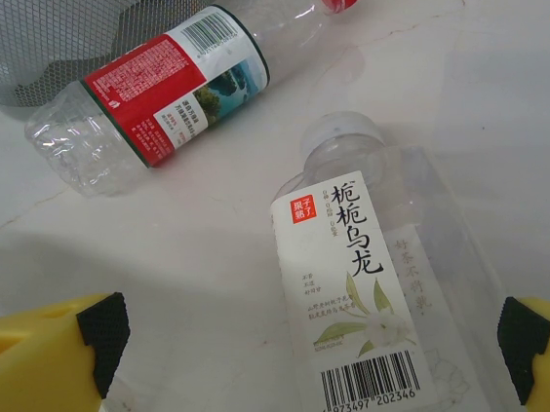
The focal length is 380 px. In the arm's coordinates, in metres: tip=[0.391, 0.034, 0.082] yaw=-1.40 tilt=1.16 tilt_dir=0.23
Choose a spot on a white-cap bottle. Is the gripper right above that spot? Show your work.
White-cap bottle: at (358, 305)
Going straight down, the gripper lands at: (323, 341)
Offset right in the image ~ 0.011 m
Offset up in the image ~ 0.009 m
Image right, in the arm's axes = (cos(yaw), sin(yaw)) = (cos(-1.40), sin(-1.40)) = (0.170, -0.985)
Image up, in the arm's axes = (-sin(yaw), cos(yaw)) = (0.985, 0.170)
Move = offset right * image right + offset up * image up = 0.011 * (0.170, -0.985) + 0.009 * (0.985, 0.170) = (0.011, -0.009) m
Target = tip + move = (0.391, 0.034) + (0.011, -0.009) = (0.402, 0.025) m
Distance to move = sqrt(0.011**2 + (-0.009)**2) = 0.014 m
Lined up (within 0.02 m)? 0.014 < 0.02, so yes
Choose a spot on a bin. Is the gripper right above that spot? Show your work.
Bin: at (95, 13)
Going straight down, the gripper lands at: (323, 341)
Offset right in the image ~ -0.134 m
Offset up in the image ~ 0.190 m
Image right, in the arm's axes = (cos(yaw), sin(yaw)) = (cos(-1.40), sin(-1.40)) = (0.170, -0.985)
Image up, in the arm's axes = (-sin(yaw), cos(yaw)) = (0.985, 0.170)
Move = offset right * image right + offset up * image up = -0.134 * (0.170, -0.985) + 0.190 * (0.985, 0.170) = (0.164, 0.164) m
Target = tip + move = (0.391, 0.034) + (0.164, 0.164) = (0.555, 0.198) m
Distance to move = sqrt(0.164**2 + 0.164**2) = 0.232 m
Lined up (within 0.02 m)? 0.232 >= 0.02, so no
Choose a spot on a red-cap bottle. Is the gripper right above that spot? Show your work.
Red-cap bottle: at (163, 91)
Going straight down, the gripper lands at: (323, 341)
Offset right in the image ~ -0.083 m
Offset up in the image ~ 0.132 m
Image right, in the arm's axes = (cos(yaw), sin(yaw)) = (cos(-1.40), sin(-1.40)) = (0.170, -0.985)
Image up, in the arm's axes = (-sin(yaw), cos(yaw)) = (0.985, 0.170)
Move = offset right * image right + offset up * image up = -0.083 * (0.170, -0.985) + 0.132 * (0.985, 0.170) = (0.116, 0.104) m
Target = tip + move = (0.391, 0.034) + (0.116, 0.104) = (0.507, 0.138) m
Distance to move = sqrt(0.116**2 + 0.104**2) = 0.156 m
Lined up (within 0.02 m)? 0.156 >= 0.02, so no
